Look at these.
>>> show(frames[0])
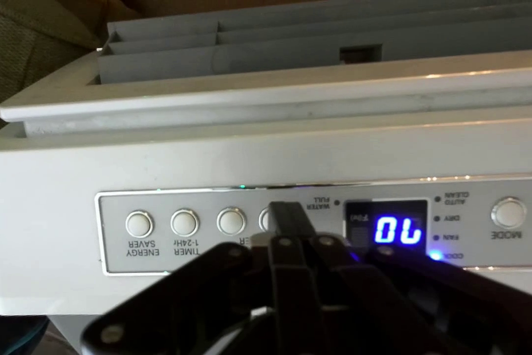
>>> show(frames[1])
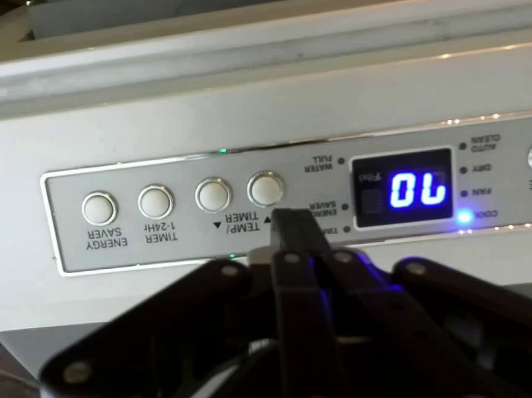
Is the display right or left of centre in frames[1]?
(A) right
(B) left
(A)
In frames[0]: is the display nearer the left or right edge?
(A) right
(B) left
(A)
